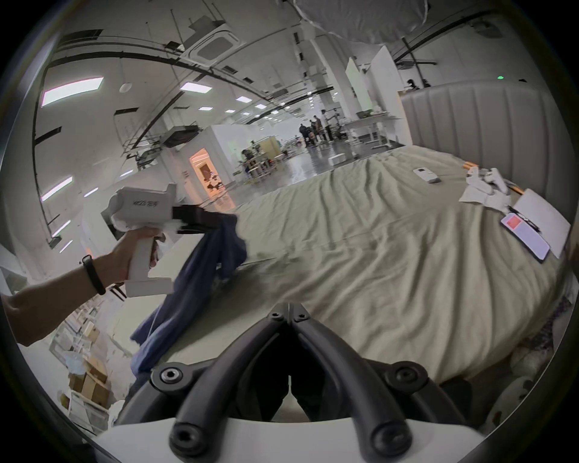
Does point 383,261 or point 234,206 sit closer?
point 383,261

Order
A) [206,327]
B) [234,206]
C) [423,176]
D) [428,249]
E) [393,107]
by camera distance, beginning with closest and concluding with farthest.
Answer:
[428,249] < [206,327] < [423,176] < [393,107] < [234,206]

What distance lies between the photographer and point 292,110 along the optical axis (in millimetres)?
6559

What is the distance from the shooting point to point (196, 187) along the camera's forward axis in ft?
23.641

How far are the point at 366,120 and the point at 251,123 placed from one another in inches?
246.30

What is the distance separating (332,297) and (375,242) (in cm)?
17.0

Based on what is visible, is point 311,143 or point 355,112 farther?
point 311,143

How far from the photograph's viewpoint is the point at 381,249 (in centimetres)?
34.4

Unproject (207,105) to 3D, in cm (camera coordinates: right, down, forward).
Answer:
(-377.2, -577.3, 587.8)

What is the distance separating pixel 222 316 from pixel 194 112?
8.950 metres

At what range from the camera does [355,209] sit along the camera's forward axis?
525 millimetres

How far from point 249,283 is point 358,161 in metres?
0.981

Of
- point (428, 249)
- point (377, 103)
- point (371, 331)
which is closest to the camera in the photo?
point (371, 331)

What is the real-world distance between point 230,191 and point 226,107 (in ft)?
14.241

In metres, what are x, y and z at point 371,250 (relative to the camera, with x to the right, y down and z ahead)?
(0.183, 0.043, 0.355)

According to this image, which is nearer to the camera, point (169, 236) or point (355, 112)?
point (169, 236)

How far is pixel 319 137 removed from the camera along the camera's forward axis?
6721 millimetres

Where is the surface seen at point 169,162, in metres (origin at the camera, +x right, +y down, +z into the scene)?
(-5.479, -3.149, 6.150)

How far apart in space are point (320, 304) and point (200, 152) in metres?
8.405

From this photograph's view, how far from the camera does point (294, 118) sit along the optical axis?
6.760 meters

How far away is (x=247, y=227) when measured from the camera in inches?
30.82

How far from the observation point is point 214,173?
23.015 ft

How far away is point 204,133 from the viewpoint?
19.912 feet
